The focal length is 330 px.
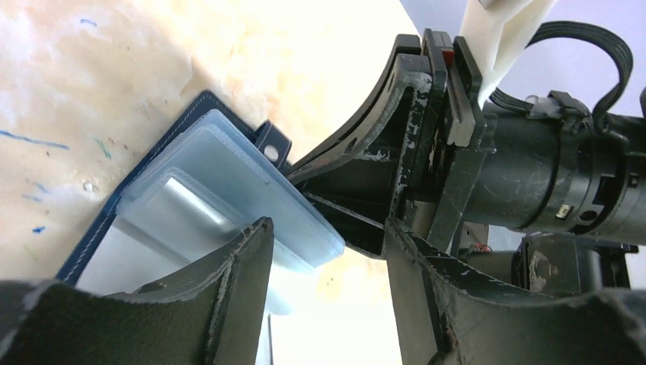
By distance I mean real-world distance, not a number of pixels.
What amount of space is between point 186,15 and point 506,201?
20.6 cm

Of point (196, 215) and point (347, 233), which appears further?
point (347, 233)

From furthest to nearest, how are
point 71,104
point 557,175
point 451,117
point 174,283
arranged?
point 71,104
point 557,175
point 451,117
point 174,283

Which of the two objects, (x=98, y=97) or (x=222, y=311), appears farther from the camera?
(x=98, y=97)

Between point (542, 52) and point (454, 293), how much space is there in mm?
524

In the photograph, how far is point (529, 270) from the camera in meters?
0.318

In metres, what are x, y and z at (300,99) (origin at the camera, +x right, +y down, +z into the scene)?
(-0.022, -0.065, 0.258)

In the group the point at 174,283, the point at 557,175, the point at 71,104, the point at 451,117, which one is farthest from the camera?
the point at 71,104

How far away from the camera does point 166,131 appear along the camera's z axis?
0.598ft

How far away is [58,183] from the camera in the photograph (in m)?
0.145

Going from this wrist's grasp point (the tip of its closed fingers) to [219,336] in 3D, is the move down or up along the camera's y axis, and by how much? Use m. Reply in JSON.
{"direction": "down", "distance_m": 0.017}

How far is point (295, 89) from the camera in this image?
0.256m

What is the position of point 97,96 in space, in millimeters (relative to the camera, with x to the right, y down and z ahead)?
(-115, -42, 161)

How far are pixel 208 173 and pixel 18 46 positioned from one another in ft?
0.335

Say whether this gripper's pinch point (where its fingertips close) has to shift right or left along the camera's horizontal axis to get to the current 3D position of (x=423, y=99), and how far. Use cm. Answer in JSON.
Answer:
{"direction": "right", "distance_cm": 3.4}

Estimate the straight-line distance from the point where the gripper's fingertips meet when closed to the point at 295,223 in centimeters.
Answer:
1.7

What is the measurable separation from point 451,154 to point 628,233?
0.086 metres

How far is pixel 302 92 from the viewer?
0.261 meters

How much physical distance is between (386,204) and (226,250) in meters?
0.086

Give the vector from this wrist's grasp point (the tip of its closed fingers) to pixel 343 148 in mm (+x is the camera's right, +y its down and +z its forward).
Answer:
(7, -35, 1)

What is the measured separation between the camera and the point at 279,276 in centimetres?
16.9

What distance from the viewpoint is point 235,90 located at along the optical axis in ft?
0.713

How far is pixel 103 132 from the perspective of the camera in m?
0.160

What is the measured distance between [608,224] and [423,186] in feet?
0.247

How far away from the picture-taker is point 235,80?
8.60 inches

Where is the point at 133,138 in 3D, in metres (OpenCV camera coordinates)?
(-0.101, -0.023, 0.170)
